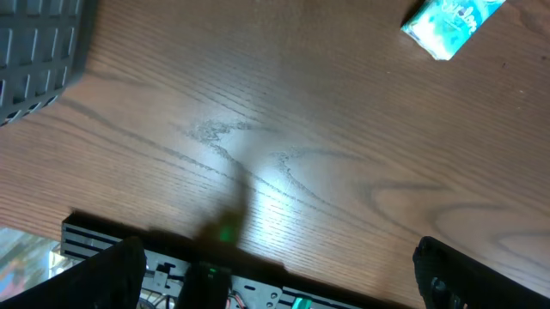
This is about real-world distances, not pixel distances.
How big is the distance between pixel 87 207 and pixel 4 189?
10.9 cm

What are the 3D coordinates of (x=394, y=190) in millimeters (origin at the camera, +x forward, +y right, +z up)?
(346, 145, -44)

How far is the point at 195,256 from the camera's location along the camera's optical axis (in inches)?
15.38

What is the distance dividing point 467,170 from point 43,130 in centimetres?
51.3

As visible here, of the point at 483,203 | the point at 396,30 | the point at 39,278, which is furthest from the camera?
the point at 39,278

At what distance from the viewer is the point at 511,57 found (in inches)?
11.08

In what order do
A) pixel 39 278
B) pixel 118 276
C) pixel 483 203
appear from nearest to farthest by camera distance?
pixel 118 276, pixel 483 203, pixel 39 278

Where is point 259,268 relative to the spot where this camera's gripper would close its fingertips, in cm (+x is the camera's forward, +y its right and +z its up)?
(30.8, -2.4, -13.0)

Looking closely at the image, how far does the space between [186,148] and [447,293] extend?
0.307 meters

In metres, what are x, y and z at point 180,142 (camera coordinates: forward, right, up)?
(0.332, -0.116, 0.016)

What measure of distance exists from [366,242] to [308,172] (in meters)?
0.132

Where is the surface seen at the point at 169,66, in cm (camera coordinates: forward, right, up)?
(29.9, -11.6, 9.6)

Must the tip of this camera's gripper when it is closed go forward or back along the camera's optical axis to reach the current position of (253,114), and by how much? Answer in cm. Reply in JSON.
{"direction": "forward", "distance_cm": 22.1}

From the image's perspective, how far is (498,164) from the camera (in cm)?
32.6

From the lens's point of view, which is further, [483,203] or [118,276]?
[483,203]

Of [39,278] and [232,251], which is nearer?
[232,251]

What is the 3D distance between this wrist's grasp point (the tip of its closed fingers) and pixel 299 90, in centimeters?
23.4

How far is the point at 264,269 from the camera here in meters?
0.404

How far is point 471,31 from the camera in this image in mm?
245

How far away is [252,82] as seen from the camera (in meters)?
0.302

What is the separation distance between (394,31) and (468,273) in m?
0.268

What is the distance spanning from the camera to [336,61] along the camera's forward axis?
0.290 metres

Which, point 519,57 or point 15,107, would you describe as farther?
point 519,57

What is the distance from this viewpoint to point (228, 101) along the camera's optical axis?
0.311 meters

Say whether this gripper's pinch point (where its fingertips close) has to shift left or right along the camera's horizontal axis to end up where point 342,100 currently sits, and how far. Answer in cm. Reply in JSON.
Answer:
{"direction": "right", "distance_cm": 7.2}

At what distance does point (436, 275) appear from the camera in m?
0.079

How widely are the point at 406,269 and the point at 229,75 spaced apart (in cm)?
35.2
